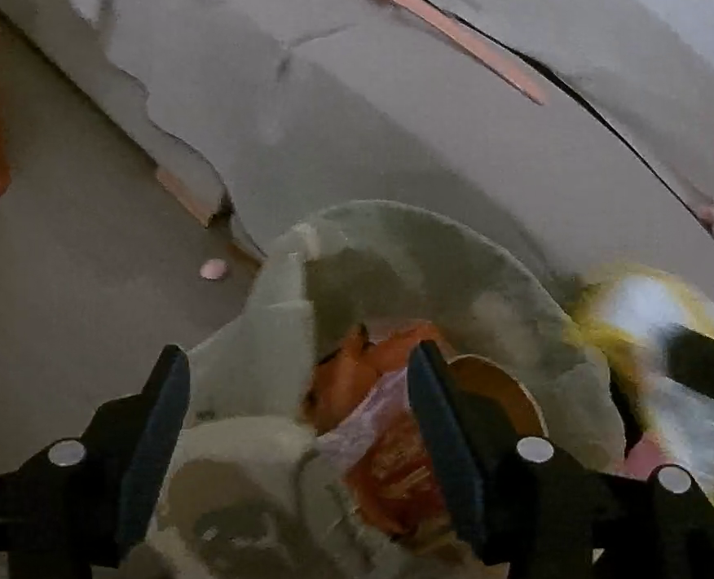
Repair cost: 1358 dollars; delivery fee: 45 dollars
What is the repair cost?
1358 dollars
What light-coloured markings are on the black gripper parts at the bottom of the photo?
Pale round dots
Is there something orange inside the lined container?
Yes, there are orange items inside it.
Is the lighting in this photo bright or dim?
Dim
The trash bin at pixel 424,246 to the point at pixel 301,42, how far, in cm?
about 40.8 centimetres
